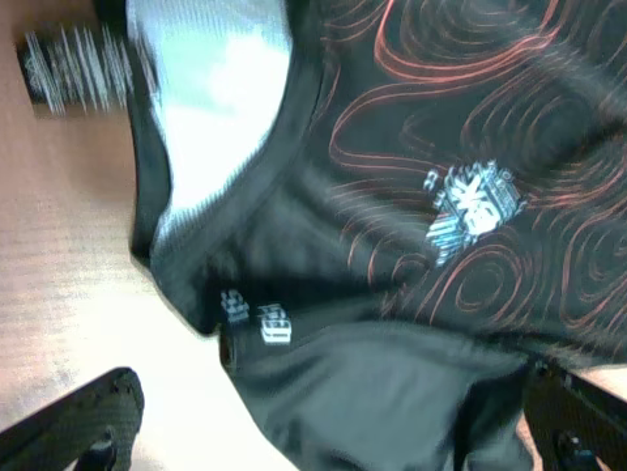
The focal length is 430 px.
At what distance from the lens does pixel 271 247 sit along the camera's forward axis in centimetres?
22.9

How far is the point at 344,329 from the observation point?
252 mm

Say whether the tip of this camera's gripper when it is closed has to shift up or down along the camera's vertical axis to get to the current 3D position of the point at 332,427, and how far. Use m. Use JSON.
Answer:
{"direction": "down", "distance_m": 0.084}

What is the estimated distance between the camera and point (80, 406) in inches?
2.99

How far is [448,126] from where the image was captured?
0.25 m

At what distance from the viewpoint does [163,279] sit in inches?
8.40

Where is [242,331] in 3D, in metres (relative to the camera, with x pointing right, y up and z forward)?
(-0.038, -0.052, 0.230)

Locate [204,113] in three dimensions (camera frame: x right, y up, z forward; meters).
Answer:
(-0.052, 0.059, 0.207)

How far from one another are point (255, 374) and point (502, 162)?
201 millimetres

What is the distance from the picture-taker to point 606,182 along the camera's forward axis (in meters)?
0.30

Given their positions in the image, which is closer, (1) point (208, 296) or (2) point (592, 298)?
(1) point (208, 296)

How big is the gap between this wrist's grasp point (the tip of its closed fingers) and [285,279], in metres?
0.14

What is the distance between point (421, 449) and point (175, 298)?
19.8 cm

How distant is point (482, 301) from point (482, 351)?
37 millimetres

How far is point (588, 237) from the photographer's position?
30.7cm

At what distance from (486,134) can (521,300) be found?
12.2 cm

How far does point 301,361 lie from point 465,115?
177 millimetres

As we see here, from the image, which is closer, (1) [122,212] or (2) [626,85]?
(1) [122,212]

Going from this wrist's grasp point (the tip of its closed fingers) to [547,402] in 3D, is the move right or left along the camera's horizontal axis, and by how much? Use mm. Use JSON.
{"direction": "right", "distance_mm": 45}

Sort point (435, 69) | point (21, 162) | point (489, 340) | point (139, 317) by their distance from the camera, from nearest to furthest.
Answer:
point (21, 162) → point (139, 317) → point (435, 69) → point (489, 340)

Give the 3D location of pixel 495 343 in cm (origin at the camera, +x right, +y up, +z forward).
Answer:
(12.9, -7.7, 29.4)

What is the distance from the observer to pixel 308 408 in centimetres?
25.3

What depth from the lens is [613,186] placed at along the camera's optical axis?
30.7cm

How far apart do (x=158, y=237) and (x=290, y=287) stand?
7.3cm

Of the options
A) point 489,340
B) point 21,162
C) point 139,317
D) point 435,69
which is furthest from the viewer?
point 489,340

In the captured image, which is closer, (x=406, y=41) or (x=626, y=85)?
(x=406, y=41)

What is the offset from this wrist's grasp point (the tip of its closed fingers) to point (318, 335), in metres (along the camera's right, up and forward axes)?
(-0.001, -0.024, 0.152)
